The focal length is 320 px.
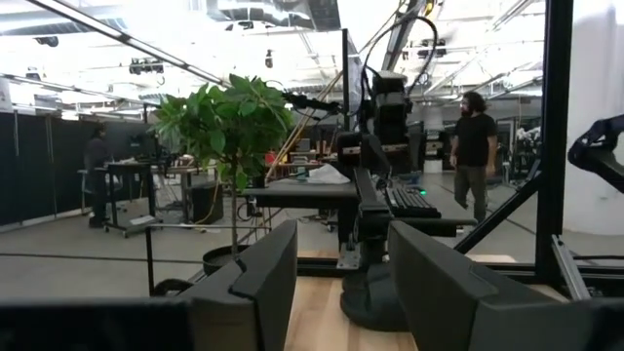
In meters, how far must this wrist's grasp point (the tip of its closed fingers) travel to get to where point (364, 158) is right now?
0.430

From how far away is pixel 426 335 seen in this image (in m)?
0.078

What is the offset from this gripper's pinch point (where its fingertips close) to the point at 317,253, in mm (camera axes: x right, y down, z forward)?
(-4, 181, 738)

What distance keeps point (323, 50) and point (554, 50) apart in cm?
402.4

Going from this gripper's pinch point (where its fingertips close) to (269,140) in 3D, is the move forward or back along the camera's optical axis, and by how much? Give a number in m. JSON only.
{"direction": "forward", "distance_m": 0.446}

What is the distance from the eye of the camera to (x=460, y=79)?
4.499 m

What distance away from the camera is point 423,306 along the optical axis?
7.9cm

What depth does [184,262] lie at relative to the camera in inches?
120.60

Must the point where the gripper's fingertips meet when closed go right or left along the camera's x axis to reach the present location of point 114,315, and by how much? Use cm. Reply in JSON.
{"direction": "left", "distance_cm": 3.3}

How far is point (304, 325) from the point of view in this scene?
1.730ft

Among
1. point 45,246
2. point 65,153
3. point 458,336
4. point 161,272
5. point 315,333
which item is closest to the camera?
point 458,336

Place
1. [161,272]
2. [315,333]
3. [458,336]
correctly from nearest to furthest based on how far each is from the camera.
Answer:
[458,336] → [315,333] → [161,272]

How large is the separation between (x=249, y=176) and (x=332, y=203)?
21.47 inches

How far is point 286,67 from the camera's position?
438.6 cm

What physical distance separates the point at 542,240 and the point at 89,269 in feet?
11.514

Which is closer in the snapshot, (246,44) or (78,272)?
(78,272)

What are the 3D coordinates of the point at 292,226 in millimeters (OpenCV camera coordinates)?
(-7, 15, 99)

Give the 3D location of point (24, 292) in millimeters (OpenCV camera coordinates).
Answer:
(-2312, 905, 2495)

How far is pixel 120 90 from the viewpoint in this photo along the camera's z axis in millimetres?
4634

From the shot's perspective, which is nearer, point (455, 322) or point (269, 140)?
point (455, 322)

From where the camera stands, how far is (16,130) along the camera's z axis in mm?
4022

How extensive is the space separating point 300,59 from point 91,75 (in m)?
3.048

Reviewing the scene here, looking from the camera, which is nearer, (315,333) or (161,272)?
(315,333)

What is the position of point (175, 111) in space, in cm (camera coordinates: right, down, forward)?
(-22.8, -11.0, 51.6)

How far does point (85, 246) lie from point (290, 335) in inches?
160.00

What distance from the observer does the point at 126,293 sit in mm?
2440

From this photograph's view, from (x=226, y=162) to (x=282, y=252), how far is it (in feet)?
1.654
